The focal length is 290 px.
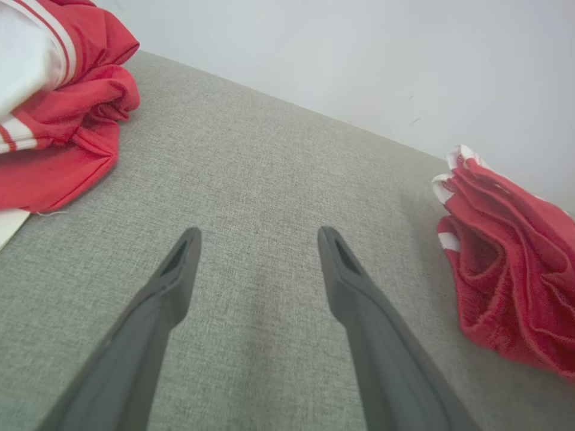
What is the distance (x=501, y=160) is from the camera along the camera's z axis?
0.645 meters

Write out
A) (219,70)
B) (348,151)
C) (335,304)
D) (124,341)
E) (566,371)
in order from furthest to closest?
(219,70), (348,151), (566,371), (335,304), (124,341)

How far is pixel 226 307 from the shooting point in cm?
14.2

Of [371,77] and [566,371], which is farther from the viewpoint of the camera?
[371,77]

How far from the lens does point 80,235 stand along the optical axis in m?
0.138

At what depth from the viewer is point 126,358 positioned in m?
0.056

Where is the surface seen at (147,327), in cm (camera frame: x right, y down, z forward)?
(-3.3, 2.6, 6.3)

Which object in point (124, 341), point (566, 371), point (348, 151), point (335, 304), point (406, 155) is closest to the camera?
point (124, 341)

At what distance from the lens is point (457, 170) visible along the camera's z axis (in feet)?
0.733

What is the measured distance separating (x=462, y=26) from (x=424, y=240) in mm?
468

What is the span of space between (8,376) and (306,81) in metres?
0.579

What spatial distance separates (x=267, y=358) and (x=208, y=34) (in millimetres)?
558

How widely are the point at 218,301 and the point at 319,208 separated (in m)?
0.109

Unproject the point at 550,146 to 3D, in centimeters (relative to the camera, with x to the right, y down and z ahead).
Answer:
(53.7, -14.0, 62.6)

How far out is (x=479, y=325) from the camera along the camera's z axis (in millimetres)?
170

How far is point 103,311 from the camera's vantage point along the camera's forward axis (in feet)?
0.393

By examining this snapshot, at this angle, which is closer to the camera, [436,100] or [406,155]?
[406,155]

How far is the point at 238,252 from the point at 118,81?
0.143 m

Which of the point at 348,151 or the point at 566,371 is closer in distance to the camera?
the point at 566,371

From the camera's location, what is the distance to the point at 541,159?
2.105 feet

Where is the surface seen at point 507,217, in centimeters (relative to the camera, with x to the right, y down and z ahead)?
(13.3, 0.1, 18.5)

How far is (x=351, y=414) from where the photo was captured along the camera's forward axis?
13.2cm

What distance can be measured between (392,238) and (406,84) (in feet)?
1.471
